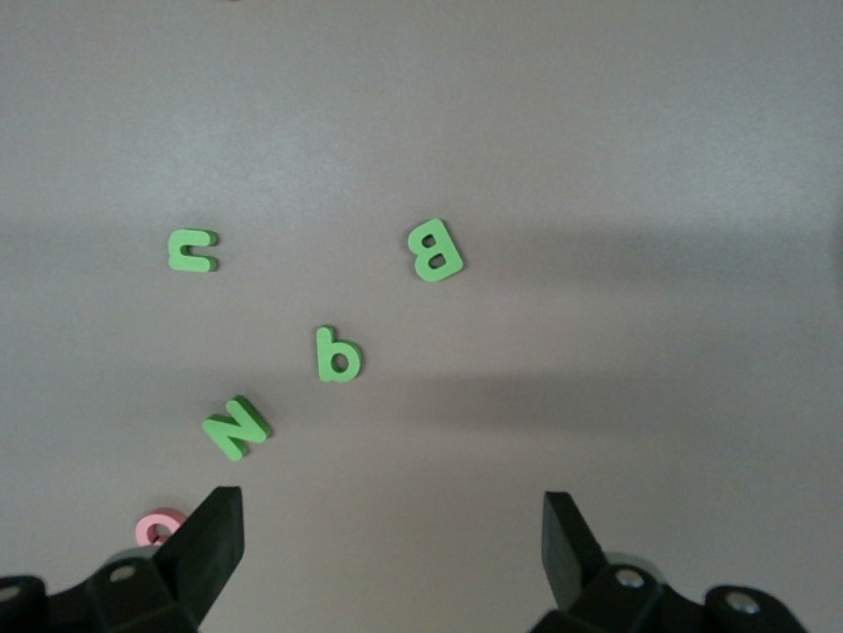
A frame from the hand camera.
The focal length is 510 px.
my fingertips and the small green letter at pixel (431, 244), less than 0.3 m apart? Reply YES or NO.
Answer: YES
